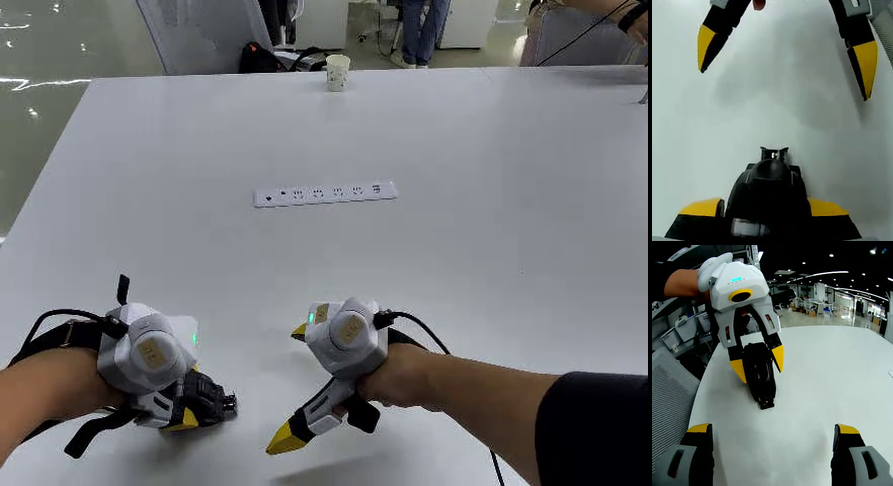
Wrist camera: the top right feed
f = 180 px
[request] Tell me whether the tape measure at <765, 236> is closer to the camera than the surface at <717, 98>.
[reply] yes
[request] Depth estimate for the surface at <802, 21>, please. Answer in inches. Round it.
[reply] ~10 in
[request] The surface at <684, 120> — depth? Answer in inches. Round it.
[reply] ~7 in
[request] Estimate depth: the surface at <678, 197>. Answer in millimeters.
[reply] ~152 mm
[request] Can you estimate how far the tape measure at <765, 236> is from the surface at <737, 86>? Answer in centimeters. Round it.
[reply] ~17 cm
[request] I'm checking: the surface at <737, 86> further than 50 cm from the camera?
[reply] no
